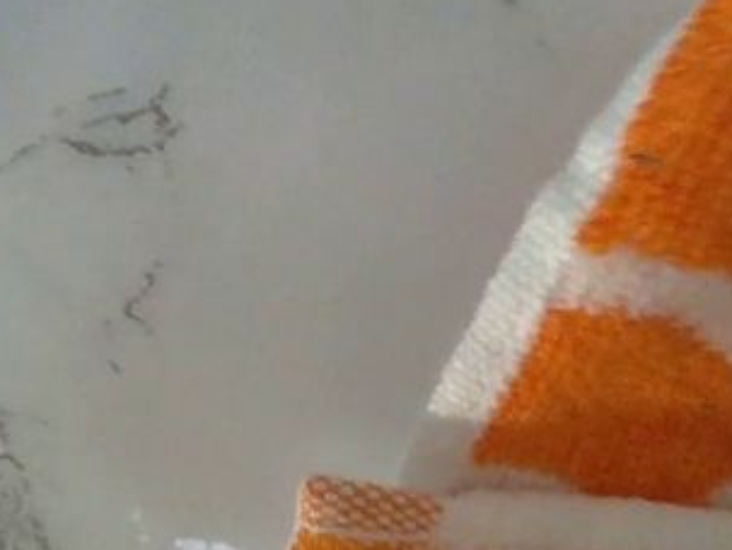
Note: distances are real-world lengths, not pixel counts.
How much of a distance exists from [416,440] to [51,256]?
0.047 metres

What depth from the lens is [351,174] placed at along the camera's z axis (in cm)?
10.4

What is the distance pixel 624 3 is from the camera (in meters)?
0.099

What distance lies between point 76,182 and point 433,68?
0.136 feet

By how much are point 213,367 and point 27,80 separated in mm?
39

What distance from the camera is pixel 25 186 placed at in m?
0.106

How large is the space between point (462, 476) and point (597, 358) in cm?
2.0

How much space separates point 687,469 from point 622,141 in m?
0.035

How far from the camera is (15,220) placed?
107 mm

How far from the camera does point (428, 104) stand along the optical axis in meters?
0.102

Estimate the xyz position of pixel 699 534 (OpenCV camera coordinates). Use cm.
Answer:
(3.5, 2.7, 10.1)

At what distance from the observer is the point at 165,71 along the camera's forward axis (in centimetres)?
10.3

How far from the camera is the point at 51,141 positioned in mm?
105

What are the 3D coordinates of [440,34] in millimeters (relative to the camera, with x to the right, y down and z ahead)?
(8, -25, 100)

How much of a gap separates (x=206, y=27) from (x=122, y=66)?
0.034 ft

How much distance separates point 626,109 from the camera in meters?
0.098

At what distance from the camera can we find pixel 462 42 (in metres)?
0.100

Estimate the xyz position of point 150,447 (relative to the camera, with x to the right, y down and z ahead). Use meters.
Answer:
(-0.026, 0.021, 0.112)
